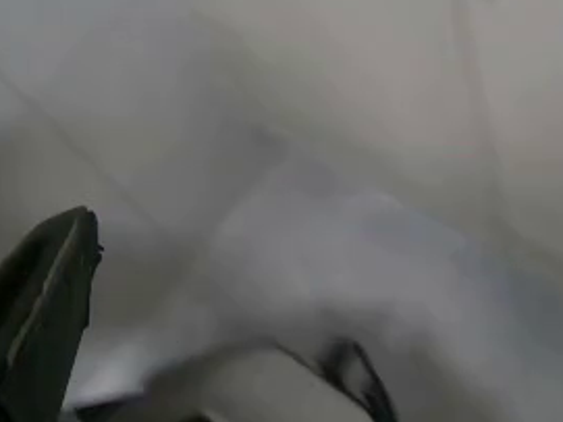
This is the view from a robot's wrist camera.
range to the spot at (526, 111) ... 47.5 cm
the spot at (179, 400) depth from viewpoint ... 72.4 cm
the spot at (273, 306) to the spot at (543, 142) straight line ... 57.8 cm
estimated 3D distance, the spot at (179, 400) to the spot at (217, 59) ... 42.5 cm
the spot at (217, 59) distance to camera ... 87.7 cm
